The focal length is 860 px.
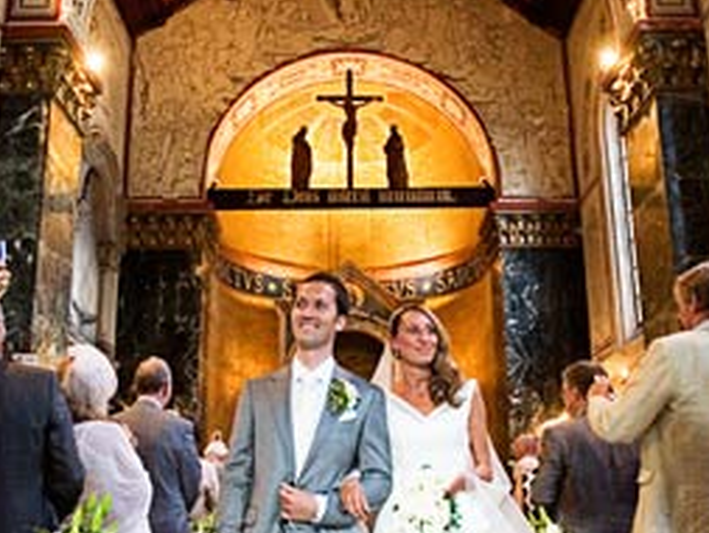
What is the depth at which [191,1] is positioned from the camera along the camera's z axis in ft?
42.8

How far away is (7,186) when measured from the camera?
7652 millimetres

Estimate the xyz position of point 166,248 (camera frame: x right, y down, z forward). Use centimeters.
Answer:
(-264, -24, 1184)

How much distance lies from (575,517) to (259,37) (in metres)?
10.3

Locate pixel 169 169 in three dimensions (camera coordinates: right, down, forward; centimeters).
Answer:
(-268, -138, 1223)

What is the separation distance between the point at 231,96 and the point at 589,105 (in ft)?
16.6

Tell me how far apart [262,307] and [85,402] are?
419 inches

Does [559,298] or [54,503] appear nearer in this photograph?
[54,503]

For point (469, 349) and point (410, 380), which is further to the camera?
point (469, 349)

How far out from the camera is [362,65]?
1335 cm

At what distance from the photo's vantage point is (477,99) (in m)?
12.8

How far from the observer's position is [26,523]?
265cm

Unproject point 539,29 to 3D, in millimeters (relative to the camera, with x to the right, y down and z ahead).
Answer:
(2685, -3463, 13004)

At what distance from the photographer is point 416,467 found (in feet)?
9.59

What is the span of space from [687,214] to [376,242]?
8566 mm

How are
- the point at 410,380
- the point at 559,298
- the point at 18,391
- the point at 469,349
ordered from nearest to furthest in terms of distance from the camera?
the point at 18,391
the point at 410,380
the point at 559,298
the point at 469,349

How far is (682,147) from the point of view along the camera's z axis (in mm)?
7870

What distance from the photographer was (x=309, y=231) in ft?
51.3

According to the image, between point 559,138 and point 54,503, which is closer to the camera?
point 54,503

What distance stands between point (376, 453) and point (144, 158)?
1016 centimetres

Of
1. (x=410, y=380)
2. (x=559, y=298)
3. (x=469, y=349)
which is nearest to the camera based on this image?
(x=410, y=380)

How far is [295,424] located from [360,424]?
0.22m

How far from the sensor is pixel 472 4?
13.2m
